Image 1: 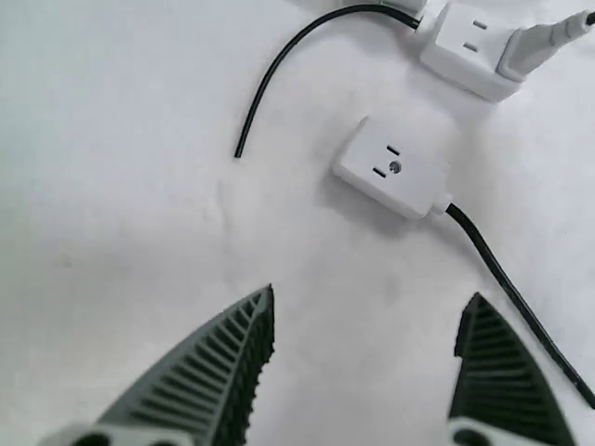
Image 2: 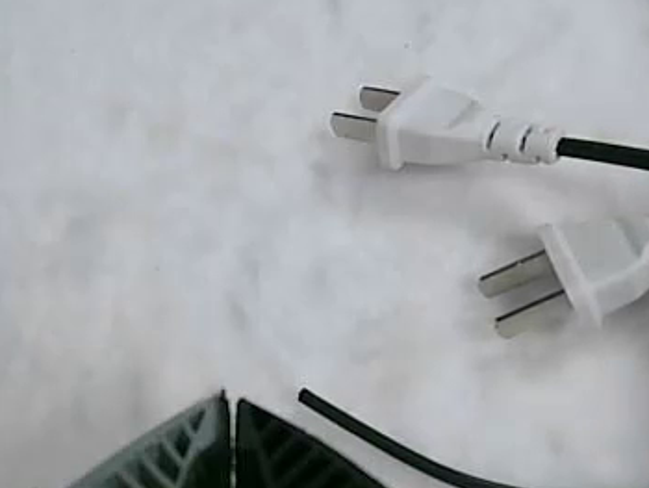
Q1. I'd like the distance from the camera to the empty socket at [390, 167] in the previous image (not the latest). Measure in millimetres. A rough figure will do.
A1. roughly 195 mm

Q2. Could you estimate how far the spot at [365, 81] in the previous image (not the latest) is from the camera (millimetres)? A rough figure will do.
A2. roughly 191 mm

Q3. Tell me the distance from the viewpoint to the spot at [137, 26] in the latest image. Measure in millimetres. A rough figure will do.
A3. roughly 202 mm

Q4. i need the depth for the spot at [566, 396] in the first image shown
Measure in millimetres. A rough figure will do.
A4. roughly 207 mm

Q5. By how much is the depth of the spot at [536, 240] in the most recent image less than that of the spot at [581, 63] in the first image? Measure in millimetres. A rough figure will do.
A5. 26 mm

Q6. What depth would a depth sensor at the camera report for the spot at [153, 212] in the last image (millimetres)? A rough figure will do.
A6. roughly 186 mm

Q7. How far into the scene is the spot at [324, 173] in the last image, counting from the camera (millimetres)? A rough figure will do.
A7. roughly 182 mm

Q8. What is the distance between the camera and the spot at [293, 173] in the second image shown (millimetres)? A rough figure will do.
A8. roughly 184 mm

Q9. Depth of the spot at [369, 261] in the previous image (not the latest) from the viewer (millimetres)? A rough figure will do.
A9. roughly 196 mm

